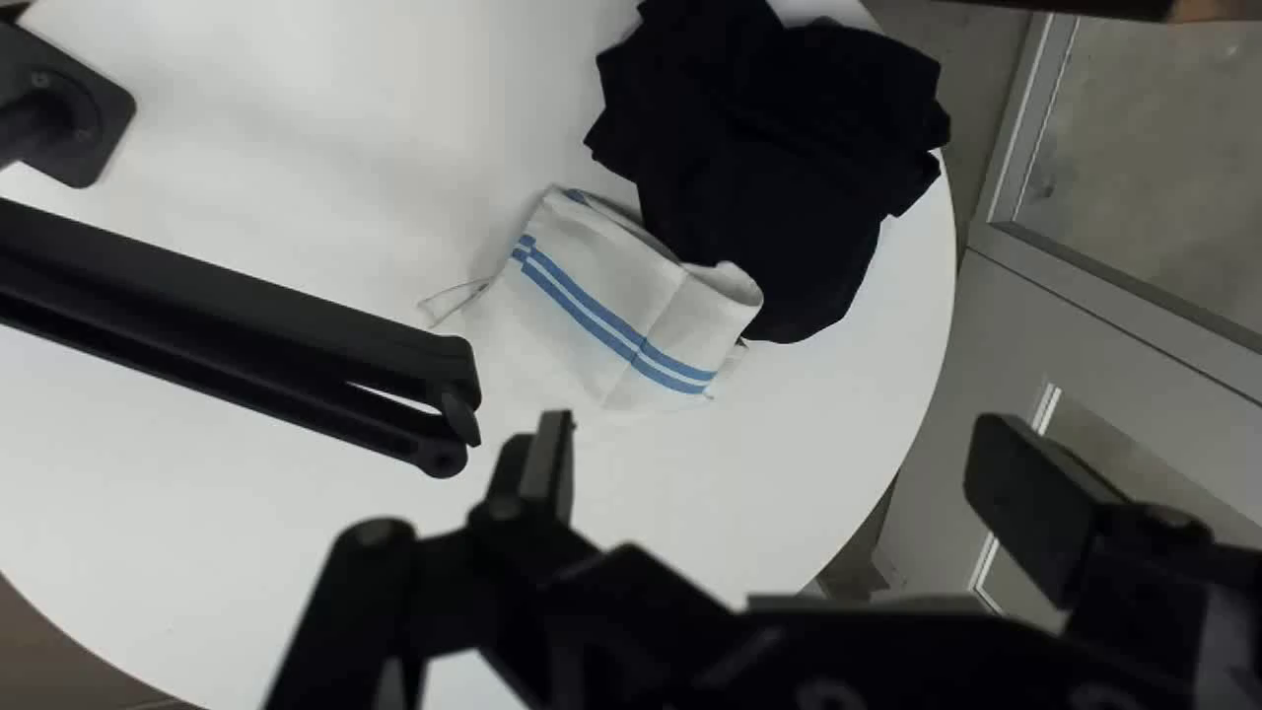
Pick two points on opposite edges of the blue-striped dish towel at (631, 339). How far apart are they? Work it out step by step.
True size ~ 18.5 cm
Edge pixels: (498, 275), (716, 380)
Size in the image = sqrt((716 - 498)**2 + (380 - 275)**2) = 242 px
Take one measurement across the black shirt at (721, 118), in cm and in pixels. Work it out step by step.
True size ~ 25.1 cm
Edge pixels: (613, 45), (881, 226)
Size in the image = sqrt((881 - 613)**2 + (226 - 45)**2) = 323 px
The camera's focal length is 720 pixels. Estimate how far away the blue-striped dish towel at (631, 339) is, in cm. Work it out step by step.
Distance from the camera = focal length * true size / size in the image = 720 * 18.5 / 242 = 55.0 cm
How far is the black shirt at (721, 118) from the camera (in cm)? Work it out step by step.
Distance from the camera = focal length * true size / size in the image = 720 * 25.1 / 323 = 56.0 cm
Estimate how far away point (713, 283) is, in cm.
56.7
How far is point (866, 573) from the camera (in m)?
2.022
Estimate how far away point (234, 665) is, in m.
0.715
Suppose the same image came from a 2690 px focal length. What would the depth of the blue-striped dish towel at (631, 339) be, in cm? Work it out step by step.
Distance from the camera = focal length * true size / size in the image = 2690 * 18.5 / 242 = 205.6 cm
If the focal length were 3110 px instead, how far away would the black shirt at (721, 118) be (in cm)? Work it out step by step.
Distance from the camera = focal length * true size / size in the image = 3110 * 25.1 / 323 = 241.7 cm
